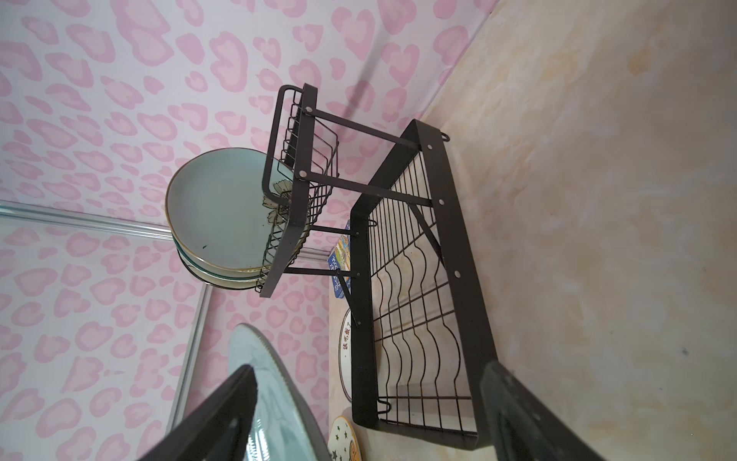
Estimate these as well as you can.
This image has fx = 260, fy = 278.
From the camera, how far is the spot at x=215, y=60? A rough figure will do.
approximately 18 inches

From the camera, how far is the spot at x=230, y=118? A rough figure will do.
approximately 22 inches

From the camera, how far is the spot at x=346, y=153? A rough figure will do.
approximately 26 inches

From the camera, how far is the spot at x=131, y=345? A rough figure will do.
approximately 28 inches

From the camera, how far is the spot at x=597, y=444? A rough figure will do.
approximately 8 inches

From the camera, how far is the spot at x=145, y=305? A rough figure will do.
approximately 30 inches

